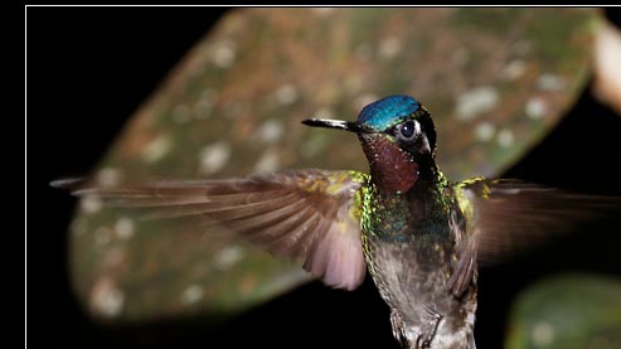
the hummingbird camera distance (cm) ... 31
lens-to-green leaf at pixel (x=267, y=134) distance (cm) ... 36
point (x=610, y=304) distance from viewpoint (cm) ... 40
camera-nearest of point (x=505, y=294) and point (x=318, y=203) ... point (x=318, y=203)
